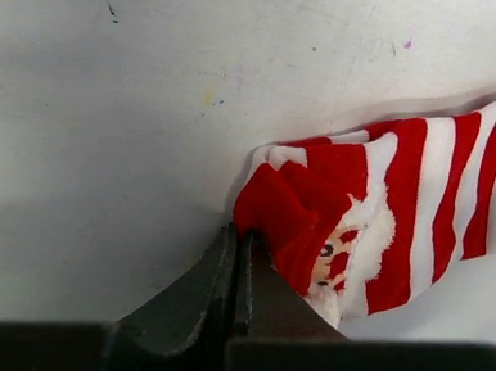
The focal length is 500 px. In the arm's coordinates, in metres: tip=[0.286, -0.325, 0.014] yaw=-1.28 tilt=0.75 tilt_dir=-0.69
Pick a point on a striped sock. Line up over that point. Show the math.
Striped sock: at (456, 204)
Where the gripper would land: (230, 231)
Error right in the image ≈ 0.100 m
Error up in the image ≈ -0.018 m (as if seen from straight overhead; perspective puts the point's pixel above the landing spot)
Image right, in the arm's axes = (cos(yaw), sin(yaw)) = (cos(-1.28), sin(-1.28)) = (0.287, -0.958)
Image up, in the arm's axes = (-sin(yaw), cos(yaw)) = (0.958, 0.287)
Move = error right · image right + error up · image up = 0.100 · (0.287, -0.958) + (-0.018) · (0.958, 0.287) = (0.011, -0.101) m
Target = tip + move = (0.286, -0.325) + (0.011, -0.101) = (0.297, -0.426) m
Length of the move = √(0.011² + (-0.101)²) = 0.102 m
Already lined up (within 0.02 m)? 0.102 ≥ 0.02, so no
